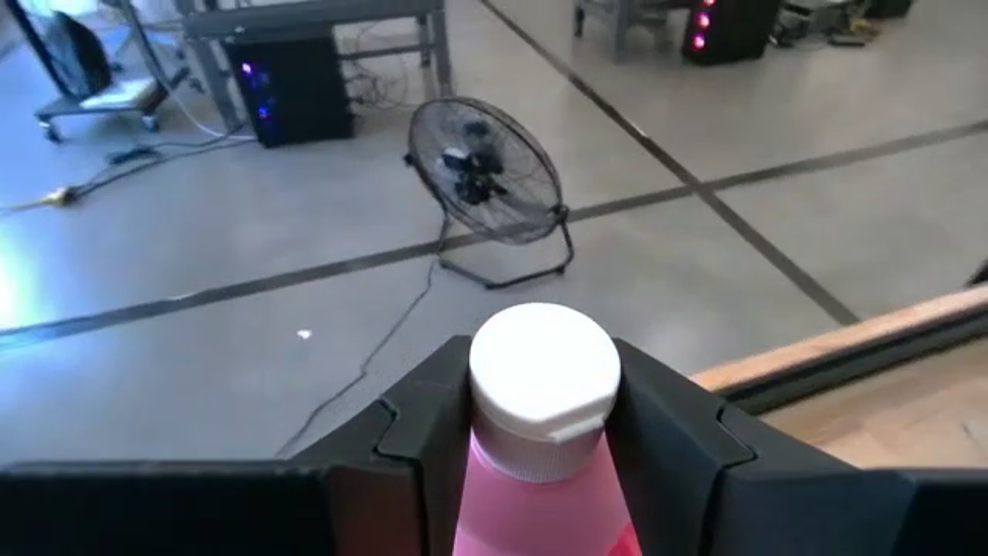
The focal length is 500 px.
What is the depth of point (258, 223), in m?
2.036
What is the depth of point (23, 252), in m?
1.945
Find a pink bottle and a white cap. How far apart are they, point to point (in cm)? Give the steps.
Pink bottle: at (544, 508), depth ≈ 9.4 cm
White cap: at (544, 352), depth ≈ 8.8 cm
Difference across the image ≈ 3.0 cm
Depth difference = 9.4 - 8.8 = 0.6 cm
Distance = √(difference across the image² + depth difference²) = √(3.0² + 0.6²) = 3.1 cm
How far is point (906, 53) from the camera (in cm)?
312.9
